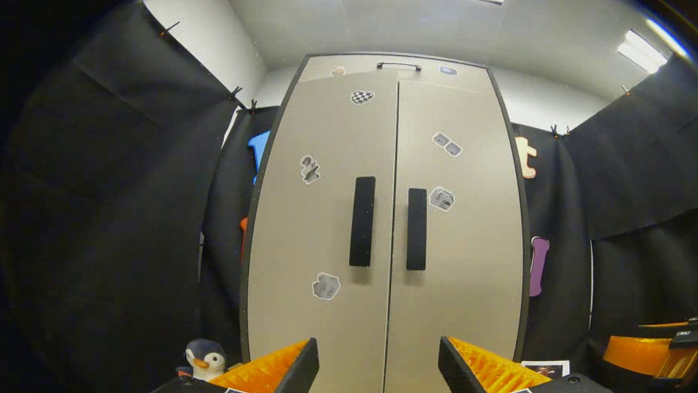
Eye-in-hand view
<question>Tell me the distance between the camera and the surface at (208, 299). Measure in millimetres. Roughly is fine.</question>
<answer>Approximately 871 millimeters</answer>
<question>Given the surface at (238, 288) and the surface at (308, 295), return the one farther from the camera.</question>
<answer>The surface at (238, 288)</answer>
<question>Range to the surface at (259, 57), in millimetres? Roughly is fine.</question>
<answer>Approximately 1994 millimeters</answer>
<question>depth from camera for the surface at (290, 326)
Measure in millimetres. Roughly is fine.</question>
<answer>Approximately 355 millimeters</answer>
<question>Distance from the surface at (238, 288) to the surface at (331, 251), in millimetres? Roughly is fine.</question>
<answer>Approximately 794 millimeters</answer>
